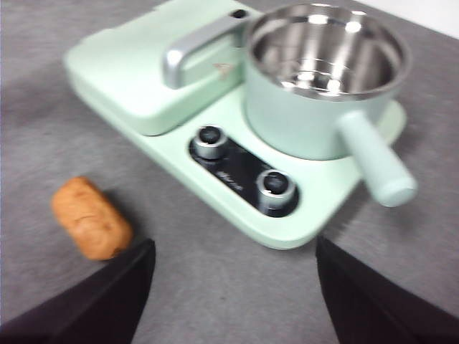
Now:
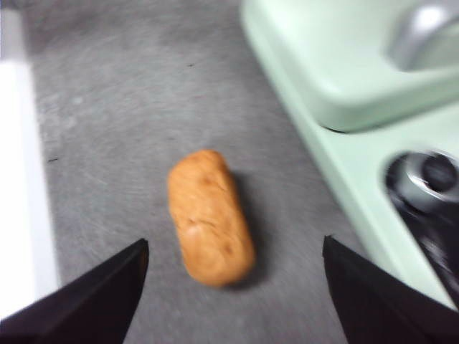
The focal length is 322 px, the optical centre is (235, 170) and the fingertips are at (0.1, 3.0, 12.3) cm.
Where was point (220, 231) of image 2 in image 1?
[98, 218]
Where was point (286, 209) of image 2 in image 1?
[149, 199]
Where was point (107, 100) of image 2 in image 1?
out of view
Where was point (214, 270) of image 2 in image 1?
[102, 244]
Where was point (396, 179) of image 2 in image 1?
[194, 148]
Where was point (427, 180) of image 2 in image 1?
[205, 140]
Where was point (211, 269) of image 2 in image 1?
[101, 244]
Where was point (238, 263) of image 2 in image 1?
[117, 232]
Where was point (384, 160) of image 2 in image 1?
[186, 141]
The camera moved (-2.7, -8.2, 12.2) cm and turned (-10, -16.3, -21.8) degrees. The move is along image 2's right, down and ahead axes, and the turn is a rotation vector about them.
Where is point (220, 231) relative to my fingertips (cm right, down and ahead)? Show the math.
In image 1: (98, 218)
Lens distortion: small
With the camera's turn undone = (98, 218) rotated by (10, 16.3, 21.8) degrees = (198, 127)
Parallax in y = 127 − 231 = -104 px
Pixels from centre = 127 − 170 = -43 px
Depth = (focal length × move down − pixels from centre × move ahead) ÷ parallax = (322 × (-8.2) − (-43) × 12.2) ÷ (-104) = (-2640.4 − (-524.6)) ÷ (-104) = -2115.8 ÷ (-104) = 20.3 cm
Right of the camera = (x − centre x) × depth ÷ focal length = (220 − 235) × 20.3 ÷ 322 = -0.9 cm
Down from the camera = (y − centre y) × depth ÷ focal length = (231 − 170) × 20.3 ÷ 322 = 3.8 cm
From the fingertips = (right, down, depth) − fingertips = (-0.9, 3.8, 20.3) − (0.1, 3.0, 12.3) = (-1.0, 0.8, 8.0) cm
Between the fingers? no
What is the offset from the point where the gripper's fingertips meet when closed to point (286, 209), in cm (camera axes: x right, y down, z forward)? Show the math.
In image 1: (149, 199)
Lens distortion: small
With the camera's turn undone = (149, 199) rotated by (10, 16.3, 21.8) degrees = (247, 128)
Parallax in y = 128 − 209 = -81 px
Pixels from centre = 128 − 170 = -42 px
Depth = (focal length × move down − pixels from centre × move ahead) ÷ parallax = (322 × (-8.2) − (-42) × 12.2) ÷ (-81) = (-2640.4 − (-512.4)) ÷ (-81) = -2128 ÷ (-81) = 26.3 cm
Right of the camera = (x − centre x) × depth ÷ focal length = (286 − 235) × 26.3 ÷ 322 = 4.2 cm
Down from the camera = (y − centre y) × depth ÷ focal length = (209 − 170) × 26.3 ÷ 322 = 3.2 cm
From the fingertips = (right, down, depth) − fingertips = (4.2, 3.2, 26.3) − (0.1, 3.0, 12.3) = (4.1, 0.2, 14.0) cm
Between the fingers? no
